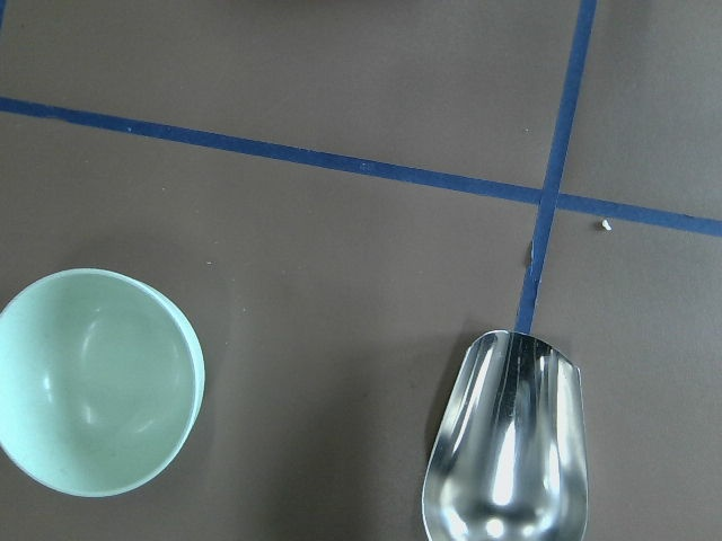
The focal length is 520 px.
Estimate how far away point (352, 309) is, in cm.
35.1
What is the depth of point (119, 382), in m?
0.357
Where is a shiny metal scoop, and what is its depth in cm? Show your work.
Pixel: (509, 450)
Opposite edges: (437, 435), (583, 435)
Size in the image = 583 - 437 = 146 px
Real size ≈ 9.1 cm
Depth = focal length · real size / size in the image = 520 · 9.1 / 146 = 32.4 cm
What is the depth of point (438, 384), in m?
0.347
